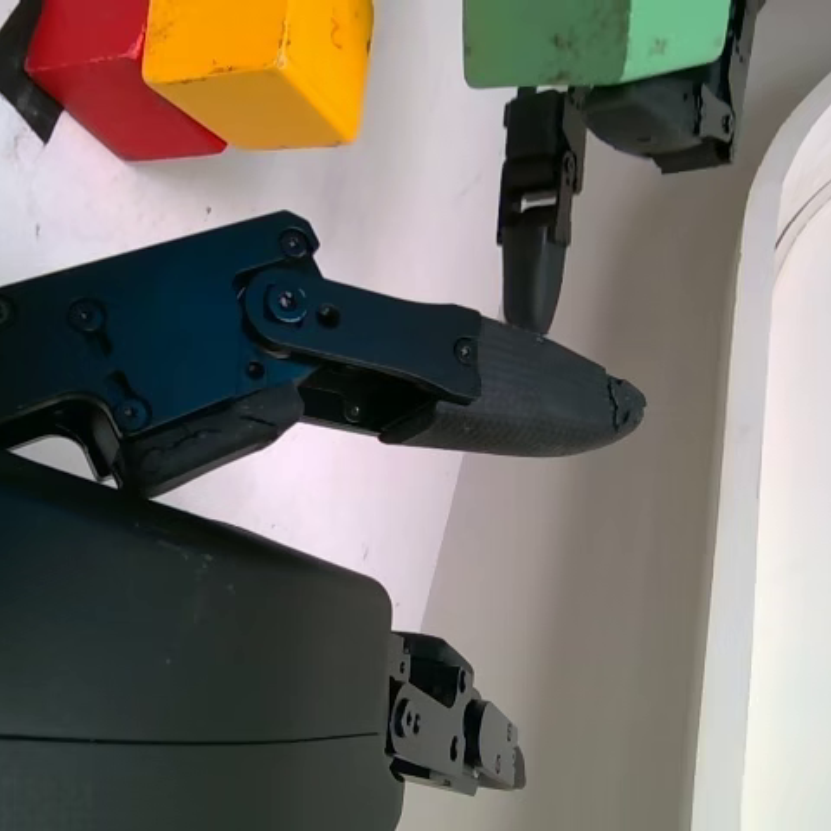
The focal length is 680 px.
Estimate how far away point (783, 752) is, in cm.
74.7
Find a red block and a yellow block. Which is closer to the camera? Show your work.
Red block: at (89, 42), depth ~ 20.1 cm
Yellow block: at (270, 73), depth ~ 18.1 cm
Comparison: 18.1 < 20.1
Closer: yellow block
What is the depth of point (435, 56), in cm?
54.4
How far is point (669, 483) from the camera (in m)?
0.883
